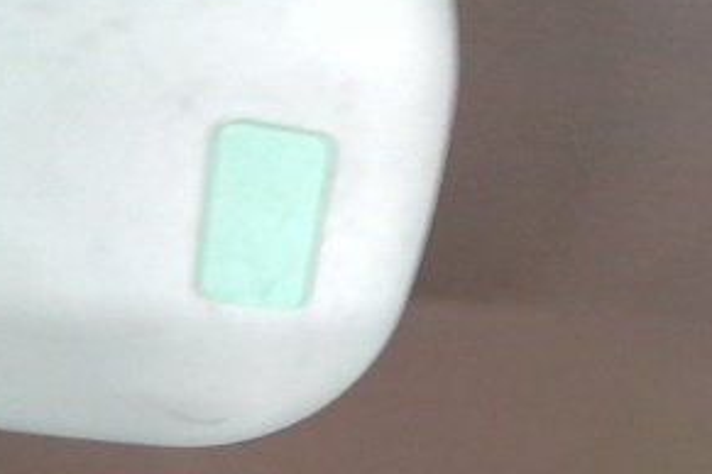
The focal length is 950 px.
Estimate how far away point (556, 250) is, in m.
0.425
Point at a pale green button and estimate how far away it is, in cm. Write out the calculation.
Position in the image: (263, 213)
Opposite edges: (204, 208), (324, 221)
Size in pixels = √((324 − 204)² + (221 − 208)²) = 121 px
Actual size ≈ 2.6 cm
Distance from the camera = focal length × actual size / size in pixels = 950 × 2.6 / 121 = 20.4 cm
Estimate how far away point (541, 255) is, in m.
0.425
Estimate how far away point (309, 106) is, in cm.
19.4
